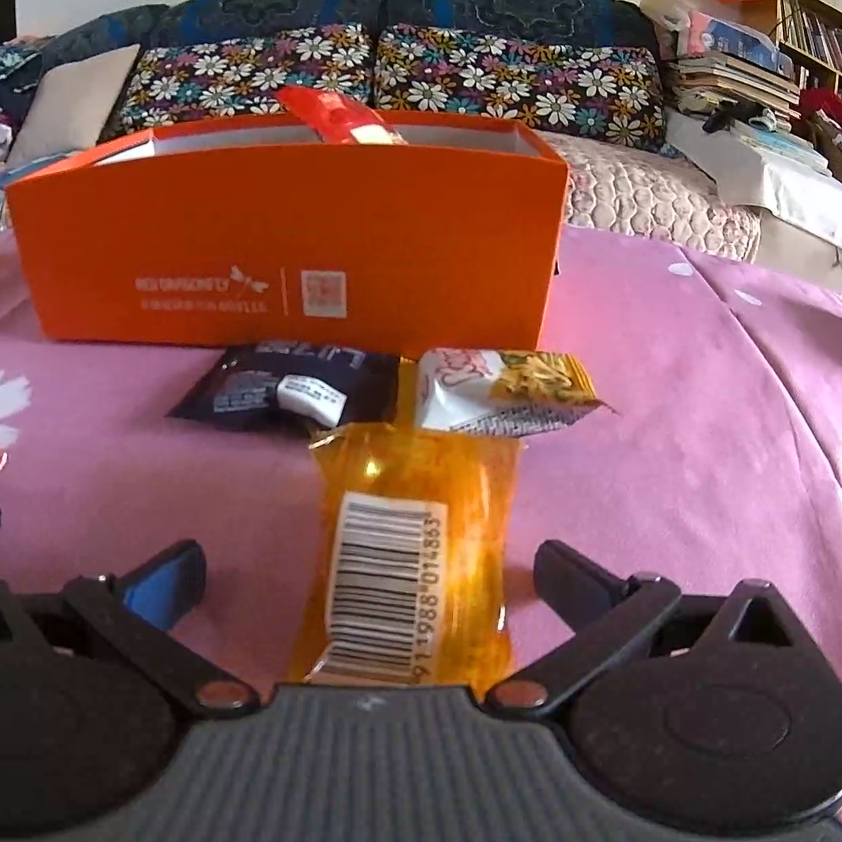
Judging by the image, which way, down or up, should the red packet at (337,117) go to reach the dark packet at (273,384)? Down.
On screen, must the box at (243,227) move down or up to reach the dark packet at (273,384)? Down.
